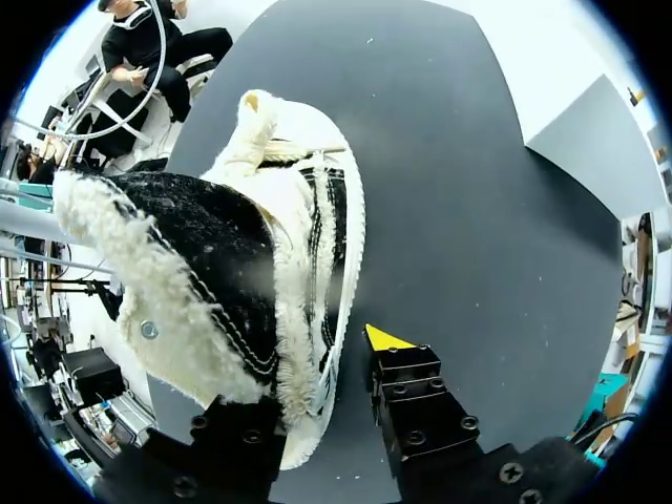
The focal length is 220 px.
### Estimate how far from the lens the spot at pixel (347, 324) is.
around 5.8 in

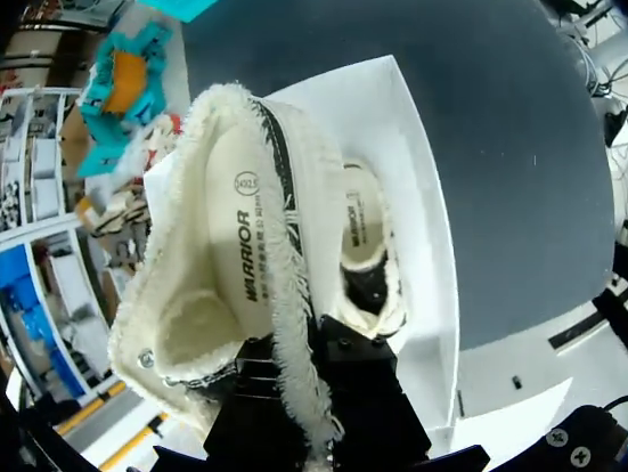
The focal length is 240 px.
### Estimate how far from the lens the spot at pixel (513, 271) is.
around 10.0 in

